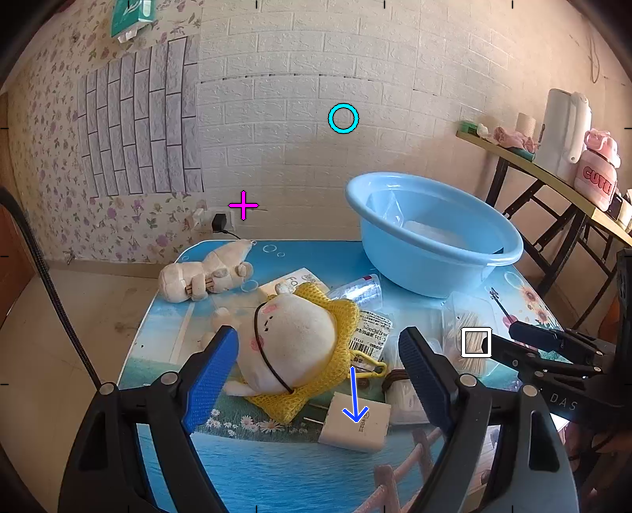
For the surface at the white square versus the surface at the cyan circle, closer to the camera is the surface at the white square.
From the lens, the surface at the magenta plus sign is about eighty-three centimetres away.
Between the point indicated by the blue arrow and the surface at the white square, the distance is sixteen centimetres.
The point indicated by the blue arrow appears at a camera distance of fourteen centimetres.
